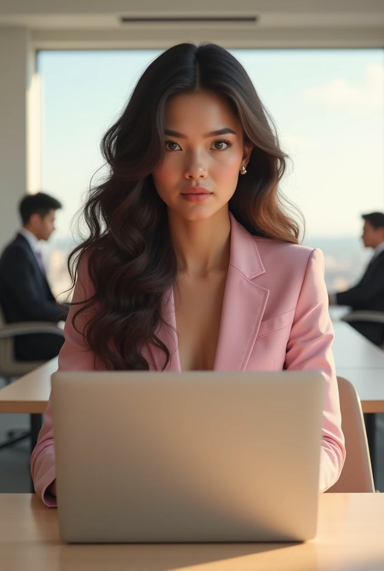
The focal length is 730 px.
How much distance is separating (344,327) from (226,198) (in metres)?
2.73

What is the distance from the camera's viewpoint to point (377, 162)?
7.77 metres

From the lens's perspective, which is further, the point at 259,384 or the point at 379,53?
the point at 379,53

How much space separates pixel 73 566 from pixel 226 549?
195 mm

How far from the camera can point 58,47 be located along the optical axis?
773cm

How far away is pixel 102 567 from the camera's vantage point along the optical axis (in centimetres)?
90

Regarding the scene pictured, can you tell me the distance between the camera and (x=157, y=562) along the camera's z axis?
0.91m

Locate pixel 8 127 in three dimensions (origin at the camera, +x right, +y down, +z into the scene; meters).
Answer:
(-1.91, -1.64, 7.59)

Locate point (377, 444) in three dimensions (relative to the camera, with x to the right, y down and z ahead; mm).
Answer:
(1158, 997, 4578)

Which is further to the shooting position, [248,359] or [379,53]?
[379,53]

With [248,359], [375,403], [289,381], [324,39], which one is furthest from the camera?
[324,39]

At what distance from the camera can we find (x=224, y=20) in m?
7.35

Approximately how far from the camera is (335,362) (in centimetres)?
288

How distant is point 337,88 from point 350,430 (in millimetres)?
6623

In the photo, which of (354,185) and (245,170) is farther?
(354,185)

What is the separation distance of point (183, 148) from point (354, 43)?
6802mm

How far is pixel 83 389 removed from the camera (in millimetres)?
876

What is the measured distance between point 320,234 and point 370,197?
27.2 inches

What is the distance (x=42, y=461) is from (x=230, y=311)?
517 millimetres

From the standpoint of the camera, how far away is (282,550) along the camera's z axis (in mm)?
933

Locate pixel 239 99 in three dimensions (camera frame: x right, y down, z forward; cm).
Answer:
(10, -38, 150)

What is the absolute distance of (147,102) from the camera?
4.91 ft

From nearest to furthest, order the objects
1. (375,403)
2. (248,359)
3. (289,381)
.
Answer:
(289,381) → (248,359) → (375,403)
